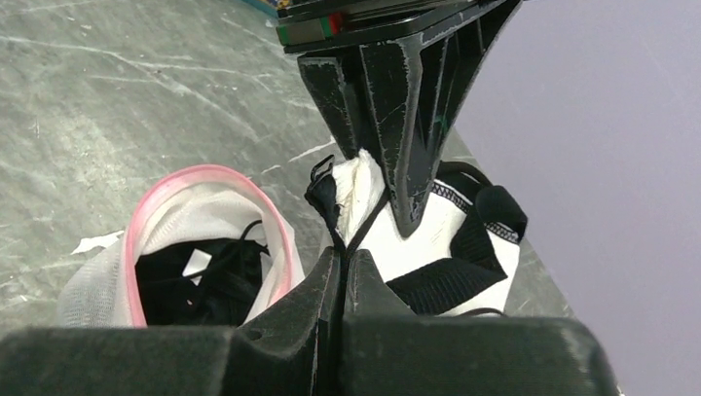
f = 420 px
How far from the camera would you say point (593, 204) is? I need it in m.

Approx. 0.657 metres.

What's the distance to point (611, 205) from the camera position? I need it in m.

Approx. 0.640 metres.

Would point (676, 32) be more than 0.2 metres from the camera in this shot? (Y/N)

Y.

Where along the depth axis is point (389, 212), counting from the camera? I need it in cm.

Approx. 17.0 centimetres.

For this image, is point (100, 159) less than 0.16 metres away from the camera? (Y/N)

N.

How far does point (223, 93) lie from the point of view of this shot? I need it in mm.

Approx. 465 millimetres.

